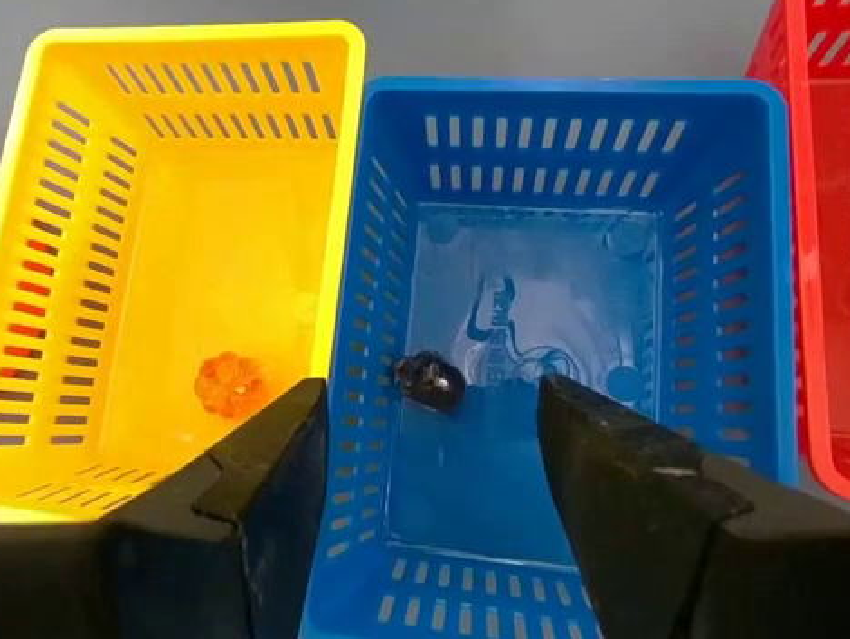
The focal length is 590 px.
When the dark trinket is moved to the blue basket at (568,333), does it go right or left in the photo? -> right
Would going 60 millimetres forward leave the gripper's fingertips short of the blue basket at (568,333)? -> Yes
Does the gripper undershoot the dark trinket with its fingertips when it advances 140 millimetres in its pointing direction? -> No
